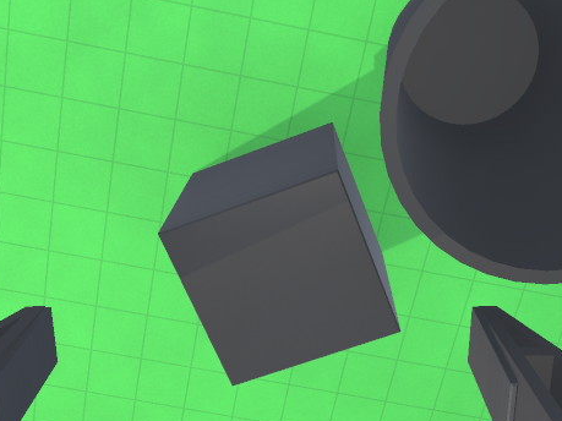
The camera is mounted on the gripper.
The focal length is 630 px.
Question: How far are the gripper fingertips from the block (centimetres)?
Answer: 2.0

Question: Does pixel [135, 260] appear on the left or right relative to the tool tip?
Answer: left

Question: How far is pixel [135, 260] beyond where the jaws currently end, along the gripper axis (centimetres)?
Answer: 6.1

